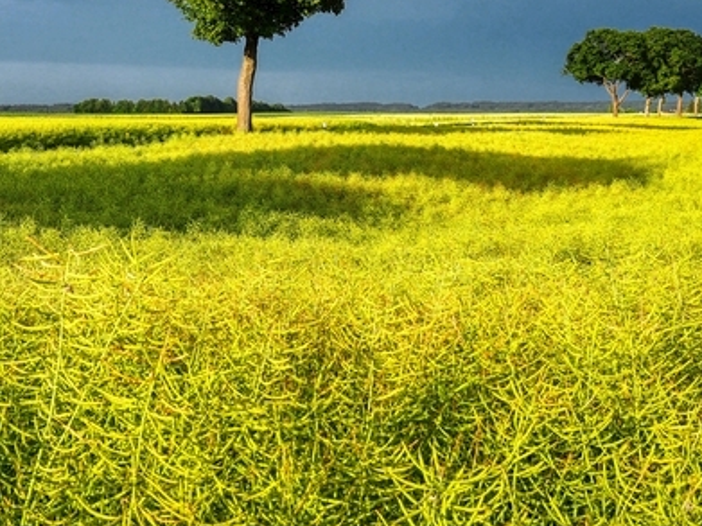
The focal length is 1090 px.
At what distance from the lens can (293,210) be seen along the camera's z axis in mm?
16213

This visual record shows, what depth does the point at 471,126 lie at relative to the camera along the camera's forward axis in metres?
62.9

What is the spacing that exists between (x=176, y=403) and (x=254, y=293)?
94 centimetres

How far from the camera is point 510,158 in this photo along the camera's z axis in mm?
28990

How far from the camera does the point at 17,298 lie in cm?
322

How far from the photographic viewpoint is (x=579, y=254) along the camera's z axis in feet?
30.1

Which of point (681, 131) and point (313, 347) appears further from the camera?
point (681, 131)

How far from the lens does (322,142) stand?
32.8 m

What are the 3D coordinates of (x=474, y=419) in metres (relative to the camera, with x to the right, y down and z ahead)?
(0.31, 0.39, 2.88)

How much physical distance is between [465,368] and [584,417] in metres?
0.34

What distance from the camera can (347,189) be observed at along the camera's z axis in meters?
19.4

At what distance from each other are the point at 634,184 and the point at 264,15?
27441 mm

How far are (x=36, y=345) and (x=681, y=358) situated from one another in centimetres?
199

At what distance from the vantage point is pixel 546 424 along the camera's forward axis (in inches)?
112

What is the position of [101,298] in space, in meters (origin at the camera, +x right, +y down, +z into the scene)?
(-0.68, 0.09, 2.93)

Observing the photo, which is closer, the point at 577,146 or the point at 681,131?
the point at 577,146

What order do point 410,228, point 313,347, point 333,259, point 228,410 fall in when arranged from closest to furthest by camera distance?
1. point 228,410
2. point 313,347
3. point 333,259
4. point 410,228

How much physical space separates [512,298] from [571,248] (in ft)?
18.3

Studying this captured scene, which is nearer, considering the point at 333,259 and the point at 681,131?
the point at 333,259

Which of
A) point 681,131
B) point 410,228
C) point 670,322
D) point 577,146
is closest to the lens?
point 670,322

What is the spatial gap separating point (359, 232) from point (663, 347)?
7880 millimetres

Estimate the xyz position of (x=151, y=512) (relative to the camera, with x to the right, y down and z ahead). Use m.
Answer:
(-0.45, 0.55, 2.50)

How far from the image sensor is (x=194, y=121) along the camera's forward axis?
217ft
